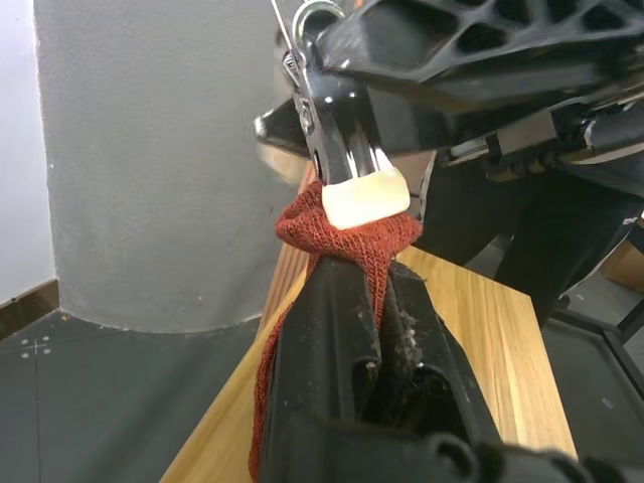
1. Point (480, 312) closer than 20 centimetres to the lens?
No
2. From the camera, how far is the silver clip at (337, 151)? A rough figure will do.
9 centimetres
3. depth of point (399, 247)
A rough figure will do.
9 centimetres
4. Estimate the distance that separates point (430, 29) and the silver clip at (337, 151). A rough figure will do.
3 centimetres
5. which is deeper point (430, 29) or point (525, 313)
Point (525, 313)
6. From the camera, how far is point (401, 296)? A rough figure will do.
7 centimetres
